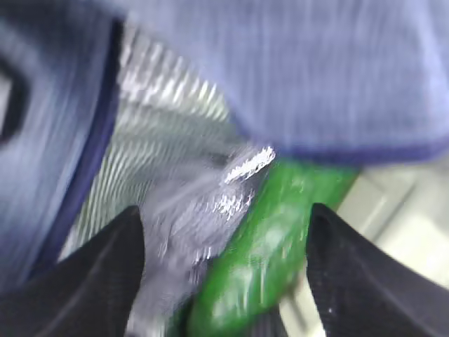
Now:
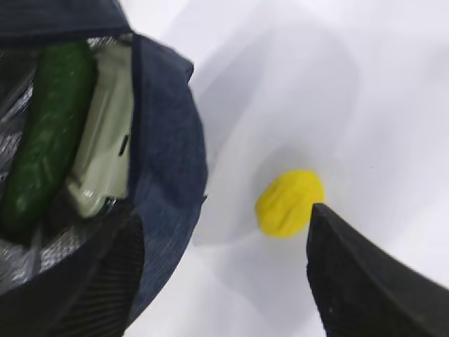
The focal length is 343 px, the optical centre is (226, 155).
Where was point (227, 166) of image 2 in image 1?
hidden
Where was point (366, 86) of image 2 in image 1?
out of view
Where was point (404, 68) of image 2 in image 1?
out of view
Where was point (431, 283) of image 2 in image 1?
on the gripper
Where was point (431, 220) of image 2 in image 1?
out of view
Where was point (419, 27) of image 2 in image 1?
out of view
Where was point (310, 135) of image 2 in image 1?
out of view
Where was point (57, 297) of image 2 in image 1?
on the gripper
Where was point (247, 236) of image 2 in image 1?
out of view
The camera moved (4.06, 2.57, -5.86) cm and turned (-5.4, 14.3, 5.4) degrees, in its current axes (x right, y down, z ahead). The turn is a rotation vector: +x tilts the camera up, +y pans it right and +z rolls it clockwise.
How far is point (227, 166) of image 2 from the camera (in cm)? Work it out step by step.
Match in image 1: hidden, so can't triangulate
Depth by eye: about 37.6 cm
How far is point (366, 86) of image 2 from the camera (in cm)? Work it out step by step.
Match in image 1: out of view, so can't triangulate
Depth by eye: about 32.8 cm
